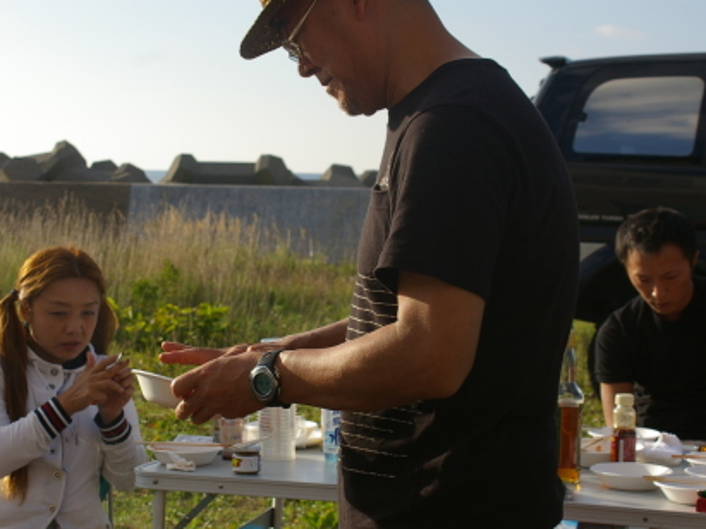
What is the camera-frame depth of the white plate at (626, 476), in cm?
330.3
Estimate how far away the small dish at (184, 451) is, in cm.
352.3
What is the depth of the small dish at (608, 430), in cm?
397.7
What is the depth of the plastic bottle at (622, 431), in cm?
354.7
